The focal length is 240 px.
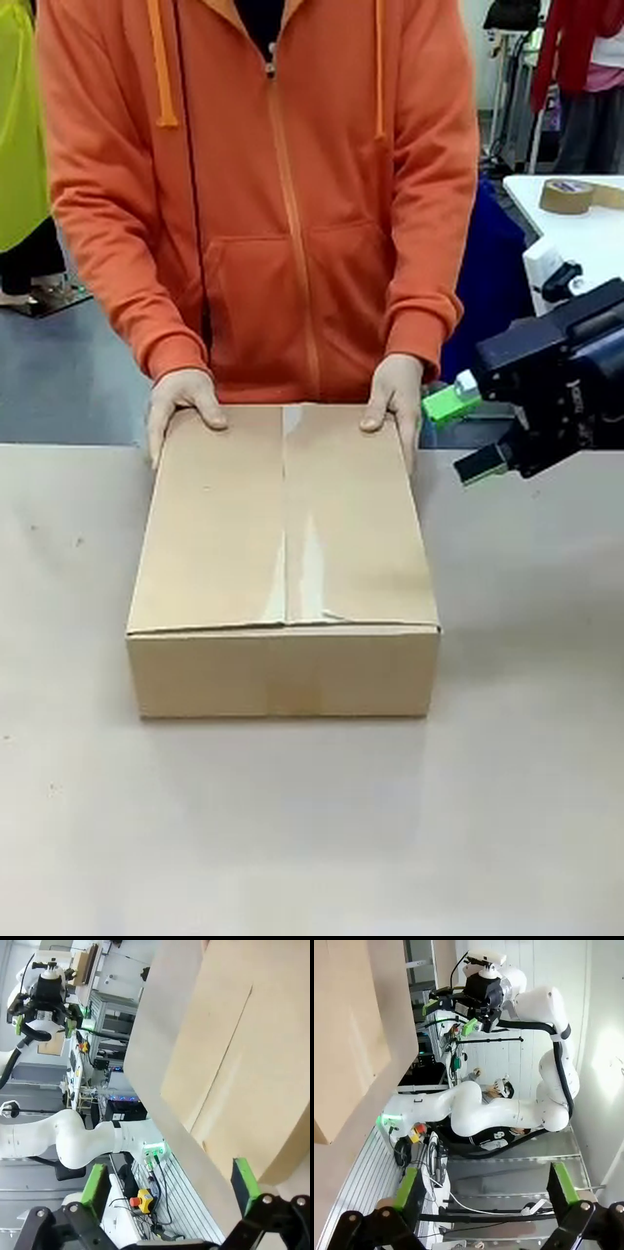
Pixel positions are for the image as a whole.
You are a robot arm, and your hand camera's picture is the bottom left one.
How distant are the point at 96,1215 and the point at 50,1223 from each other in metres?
0.027

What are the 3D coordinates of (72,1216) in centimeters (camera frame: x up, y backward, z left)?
(-5.2, -8.8, 3.6)

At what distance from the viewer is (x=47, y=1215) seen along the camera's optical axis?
86 mm

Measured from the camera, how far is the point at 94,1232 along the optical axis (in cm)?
7.9

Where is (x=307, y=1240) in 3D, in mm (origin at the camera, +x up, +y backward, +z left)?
(-55, -64, -58)

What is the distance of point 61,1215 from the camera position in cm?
9.4

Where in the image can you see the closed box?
[256, 1063]

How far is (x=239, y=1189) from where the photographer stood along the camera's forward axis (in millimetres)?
119

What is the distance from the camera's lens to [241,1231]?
73 millimetres

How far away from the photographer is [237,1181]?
0.127m

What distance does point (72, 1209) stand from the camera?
0.093 metres

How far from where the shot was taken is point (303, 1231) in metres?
0.069
